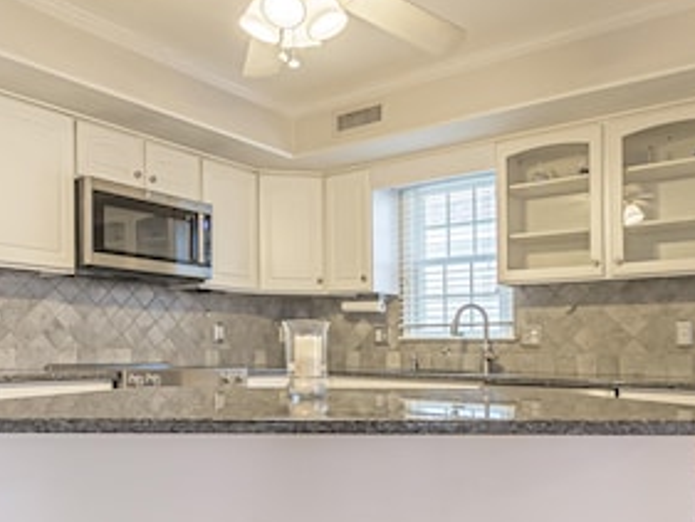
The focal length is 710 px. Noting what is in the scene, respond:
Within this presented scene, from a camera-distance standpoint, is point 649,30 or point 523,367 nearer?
point 649,30

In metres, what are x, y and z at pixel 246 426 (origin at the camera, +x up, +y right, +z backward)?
(-0.30, -0.18, -1.26)

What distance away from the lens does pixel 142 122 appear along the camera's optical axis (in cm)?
369

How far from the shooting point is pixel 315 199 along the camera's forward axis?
179 inches

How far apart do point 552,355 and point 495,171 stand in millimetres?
1028

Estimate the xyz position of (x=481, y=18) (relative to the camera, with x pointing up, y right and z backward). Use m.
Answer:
(1.04, 0.59, -3.20)

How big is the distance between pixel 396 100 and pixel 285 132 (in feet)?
2.52

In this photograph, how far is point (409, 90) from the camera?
387cm

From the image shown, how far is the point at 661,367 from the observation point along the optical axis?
335 centimetres

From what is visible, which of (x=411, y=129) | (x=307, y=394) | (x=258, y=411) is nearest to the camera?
(x=258, y=411)

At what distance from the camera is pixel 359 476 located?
1.60 metres

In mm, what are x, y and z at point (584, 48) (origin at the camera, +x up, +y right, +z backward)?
(939, 1071, -3252)

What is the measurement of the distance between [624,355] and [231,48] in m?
2.46

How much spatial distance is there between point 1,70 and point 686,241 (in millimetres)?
3053

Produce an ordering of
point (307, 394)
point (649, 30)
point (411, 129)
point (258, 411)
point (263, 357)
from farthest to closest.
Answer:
point (263, 357), point (411, 129), point (649, 30), point (307, 394), point (258, 411)

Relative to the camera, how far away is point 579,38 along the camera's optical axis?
3.27 m

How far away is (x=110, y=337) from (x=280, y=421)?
2827 mm

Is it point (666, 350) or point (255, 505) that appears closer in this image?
point (255, 505)

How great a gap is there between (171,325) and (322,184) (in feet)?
4.21

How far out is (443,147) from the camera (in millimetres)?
4055

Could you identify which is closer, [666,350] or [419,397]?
[419,397]

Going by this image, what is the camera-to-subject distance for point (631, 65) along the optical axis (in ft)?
10.1

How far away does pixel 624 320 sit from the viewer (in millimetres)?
3505
